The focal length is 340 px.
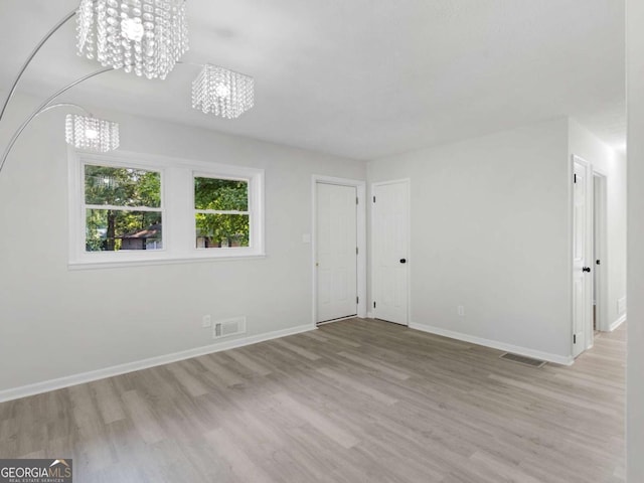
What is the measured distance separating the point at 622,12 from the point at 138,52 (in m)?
2.38

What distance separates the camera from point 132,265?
3361 millimetres

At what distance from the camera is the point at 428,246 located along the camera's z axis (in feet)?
15.2

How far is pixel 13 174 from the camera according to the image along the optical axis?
279 cm

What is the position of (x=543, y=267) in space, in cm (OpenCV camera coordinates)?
(232, 27, 355)

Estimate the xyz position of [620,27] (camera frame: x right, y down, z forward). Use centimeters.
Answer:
(169, -121, 193)

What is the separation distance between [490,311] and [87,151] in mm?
4529

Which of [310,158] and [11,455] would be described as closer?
[11,455]

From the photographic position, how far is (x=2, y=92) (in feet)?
8.91

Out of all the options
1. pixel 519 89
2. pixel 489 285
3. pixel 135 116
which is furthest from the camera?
pixel 489 285

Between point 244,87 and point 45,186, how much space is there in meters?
2.12

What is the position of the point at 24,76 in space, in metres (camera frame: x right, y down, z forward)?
(-2.22, -1.23, 2.54)

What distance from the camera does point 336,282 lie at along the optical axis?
17.2 ft

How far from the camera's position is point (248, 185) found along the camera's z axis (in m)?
4.29

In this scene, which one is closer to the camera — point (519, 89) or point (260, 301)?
point (519, 89)

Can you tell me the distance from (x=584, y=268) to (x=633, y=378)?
3.77m

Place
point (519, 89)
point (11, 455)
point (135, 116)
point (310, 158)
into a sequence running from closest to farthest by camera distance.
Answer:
point (11, 455), point (519, 89), point (135, 116), point (310, 158)

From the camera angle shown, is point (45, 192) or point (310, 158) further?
point (310, 158)

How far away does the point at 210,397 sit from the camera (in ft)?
9.16

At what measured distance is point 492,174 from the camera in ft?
13.0

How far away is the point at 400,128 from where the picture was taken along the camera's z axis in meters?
3.77

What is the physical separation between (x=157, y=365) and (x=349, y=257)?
306 cm

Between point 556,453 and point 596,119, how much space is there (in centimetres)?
319
